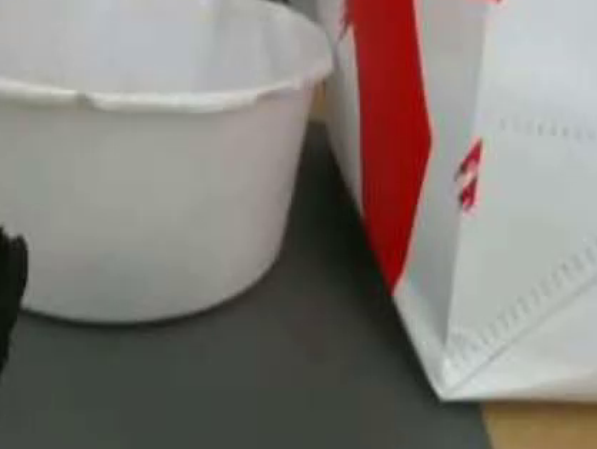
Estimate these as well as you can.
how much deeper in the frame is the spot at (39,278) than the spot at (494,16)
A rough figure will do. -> 6 cm
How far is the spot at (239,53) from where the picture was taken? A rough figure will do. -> 48 cm
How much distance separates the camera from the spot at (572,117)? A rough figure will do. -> 27 cm
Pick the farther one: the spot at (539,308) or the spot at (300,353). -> the spot at (300,353)
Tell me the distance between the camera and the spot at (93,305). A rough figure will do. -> 33 cm
